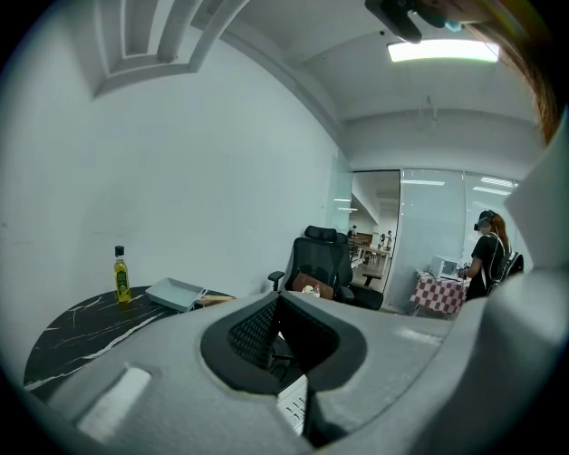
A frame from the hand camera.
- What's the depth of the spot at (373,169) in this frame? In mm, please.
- about 2309mm
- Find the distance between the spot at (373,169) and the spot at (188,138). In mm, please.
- about 2947mm
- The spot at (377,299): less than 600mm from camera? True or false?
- false
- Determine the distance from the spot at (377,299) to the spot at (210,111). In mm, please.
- about 2283mm
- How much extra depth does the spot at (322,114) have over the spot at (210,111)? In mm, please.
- about 1407mm
